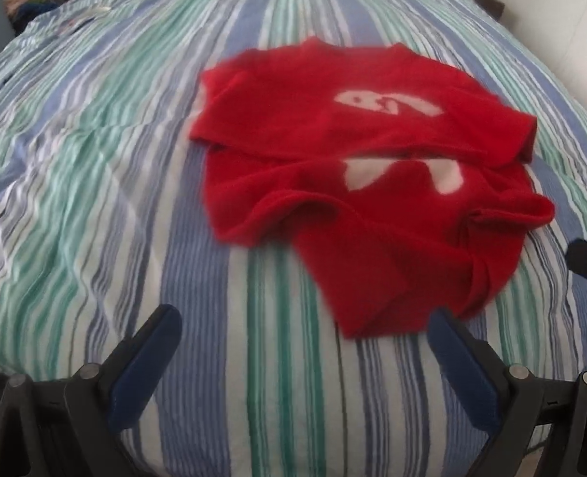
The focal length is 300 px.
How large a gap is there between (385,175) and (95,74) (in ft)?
1.48

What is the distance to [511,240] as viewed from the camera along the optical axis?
0.21 meters

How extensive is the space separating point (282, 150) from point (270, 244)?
0.287 feet

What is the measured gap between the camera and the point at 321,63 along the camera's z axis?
336 millimetres

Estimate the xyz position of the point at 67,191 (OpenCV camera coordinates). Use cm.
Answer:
(-22.8, -4.3, 23.5)

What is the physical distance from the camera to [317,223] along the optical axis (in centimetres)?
20.0

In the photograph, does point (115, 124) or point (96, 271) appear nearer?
point (96, 271)

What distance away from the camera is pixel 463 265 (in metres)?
0.19

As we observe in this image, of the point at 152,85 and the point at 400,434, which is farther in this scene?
the point at 152,85

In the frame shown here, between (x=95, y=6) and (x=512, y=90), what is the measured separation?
3.881 feet

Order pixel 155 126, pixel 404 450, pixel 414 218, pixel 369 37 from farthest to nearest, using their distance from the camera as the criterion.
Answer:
pixel 369 37 > pixel 155 126 > pixel 414 218 > pixel 404 450

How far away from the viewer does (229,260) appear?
215 mm

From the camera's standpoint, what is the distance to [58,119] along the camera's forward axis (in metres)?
0.29

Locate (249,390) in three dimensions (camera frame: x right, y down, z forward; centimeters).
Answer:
(-2.8, 9.6, 17.1)

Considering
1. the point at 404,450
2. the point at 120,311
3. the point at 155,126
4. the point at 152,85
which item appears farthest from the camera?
the point at 152,85

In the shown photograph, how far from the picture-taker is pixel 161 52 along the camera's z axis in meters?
0.36

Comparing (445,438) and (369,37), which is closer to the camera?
(445,438)

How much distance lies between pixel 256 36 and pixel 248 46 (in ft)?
0.12

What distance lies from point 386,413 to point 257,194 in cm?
18.7

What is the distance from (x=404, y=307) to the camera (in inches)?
7.42

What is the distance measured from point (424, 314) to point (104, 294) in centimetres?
23.3

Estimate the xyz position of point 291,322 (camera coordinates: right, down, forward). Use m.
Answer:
(-0.001, 0.056, 0.195)

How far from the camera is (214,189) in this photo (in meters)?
0.24
